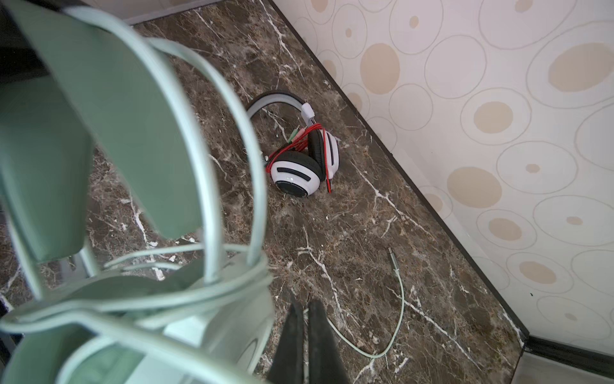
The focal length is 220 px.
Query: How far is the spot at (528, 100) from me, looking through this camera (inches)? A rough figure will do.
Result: 14
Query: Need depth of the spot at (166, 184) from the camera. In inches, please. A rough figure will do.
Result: 3
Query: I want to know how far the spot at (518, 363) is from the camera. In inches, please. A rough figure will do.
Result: 22
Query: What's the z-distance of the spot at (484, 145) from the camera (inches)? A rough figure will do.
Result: 17
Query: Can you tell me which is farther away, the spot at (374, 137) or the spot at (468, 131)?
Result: spot at (374, 137)
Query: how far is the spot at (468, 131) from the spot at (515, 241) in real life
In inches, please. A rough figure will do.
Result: 10
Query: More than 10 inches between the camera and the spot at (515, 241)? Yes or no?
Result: Yes
